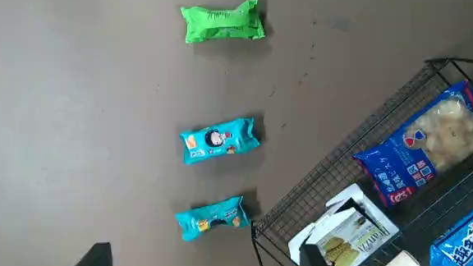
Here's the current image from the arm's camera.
The teal chip packet seen at (198, 220): left or right of the hand?
Left
Is the gripper pointing at the crinkly teal-blue snack packet seen at (233, 137) tightly enough, meaning within 9.1 mm? Answer yes or no.
No
how do i move the hand so it points straight at the green chips packet seen at (240, 22), left/right and up/down
(in millimeters)
28 mm right, then 183 mm up
How far ahead of your fingertips is the green chips packet seen at (240, 22), counting only the way the gripper faces (millimeters)?
336 mm
